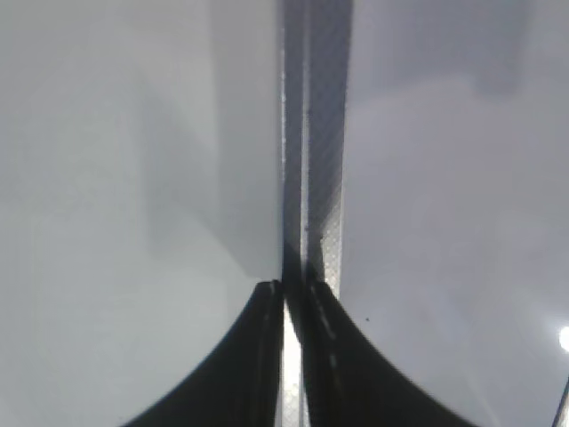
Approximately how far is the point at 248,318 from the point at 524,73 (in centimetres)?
9.7

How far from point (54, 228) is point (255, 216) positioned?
5.8 cm

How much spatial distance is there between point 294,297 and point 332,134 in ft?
0.162

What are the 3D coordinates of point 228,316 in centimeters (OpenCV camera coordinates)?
(-1.8, 3.7, 14.0)

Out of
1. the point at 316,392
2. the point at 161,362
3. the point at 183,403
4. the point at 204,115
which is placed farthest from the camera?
the point at 161,362

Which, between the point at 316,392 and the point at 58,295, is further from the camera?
the point at 58,295

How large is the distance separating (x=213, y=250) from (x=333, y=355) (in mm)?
61

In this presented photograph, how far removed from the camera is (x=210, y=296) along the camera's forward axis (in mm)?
137

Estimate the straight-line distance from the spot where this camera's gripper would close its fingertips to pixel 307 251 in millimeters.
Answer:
18

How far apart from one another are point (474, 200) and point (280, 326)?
7.4 cm

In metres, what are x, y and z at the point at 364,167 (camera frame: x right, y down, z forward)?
(0.023, -0.009, 0.129)

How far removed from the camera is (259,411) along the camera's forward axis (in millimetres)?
65

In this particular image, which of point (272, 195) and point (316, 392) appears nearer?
point (316, 392)

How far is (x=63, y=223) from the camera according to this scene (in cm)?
12.6

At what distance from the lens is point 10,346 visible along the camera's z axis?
0.138 m

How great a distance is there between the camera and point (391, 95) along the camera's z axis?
4.75 inches

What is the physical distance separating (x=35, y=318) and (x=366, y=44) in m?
0.126

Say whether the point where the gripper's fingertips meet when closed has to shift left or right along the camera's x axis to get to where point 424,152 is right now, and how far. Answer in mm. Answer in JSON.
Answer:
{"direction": "right", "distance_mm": 39}

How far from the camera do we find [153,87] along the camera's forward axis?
0.115 metres

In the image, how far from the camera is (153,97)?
115 mm

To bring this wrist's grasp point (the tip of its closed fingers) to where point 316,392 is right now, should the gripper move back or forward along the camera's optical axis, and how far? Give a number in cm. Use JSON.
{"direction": "back", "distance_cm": 3.5}

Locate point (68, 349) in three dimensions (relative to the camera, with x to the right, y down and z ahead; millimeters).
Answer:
(-69, 48, 140)

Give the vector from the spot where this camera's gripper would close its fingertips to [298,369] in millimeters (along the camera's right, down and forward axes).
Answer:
(2, 22, 17)

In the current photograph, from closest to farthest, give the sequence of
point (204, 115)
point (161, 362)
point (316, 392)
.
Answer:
point (316, 392)
point (204, 115)
point (161, 362)

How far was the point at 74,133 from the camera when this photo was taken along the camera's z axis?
11.8 centimetres

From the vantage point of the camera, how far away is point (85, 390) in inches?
5.75
